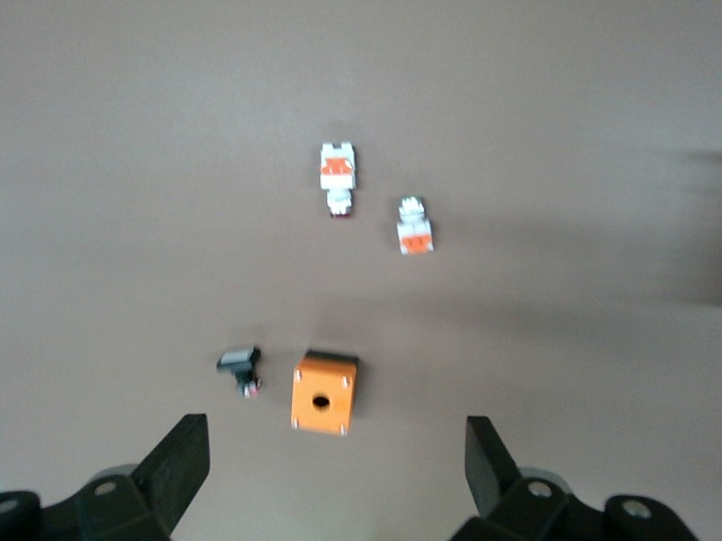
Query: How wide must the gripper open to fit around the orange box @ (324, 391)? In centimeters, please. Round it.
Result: Roughly 7 cm.
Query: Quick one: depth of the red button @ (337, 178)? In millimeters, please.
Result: Roughly 497 mm.
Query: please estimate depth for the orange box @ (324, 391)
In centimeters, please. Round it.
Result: Roughly 52 cm.
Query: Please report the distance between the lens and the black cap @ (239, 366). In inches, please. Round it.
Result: Roughly 22 in.
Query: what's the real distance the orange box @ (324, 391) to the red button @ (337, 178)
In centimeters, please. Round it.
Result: Roughly 25 cm.
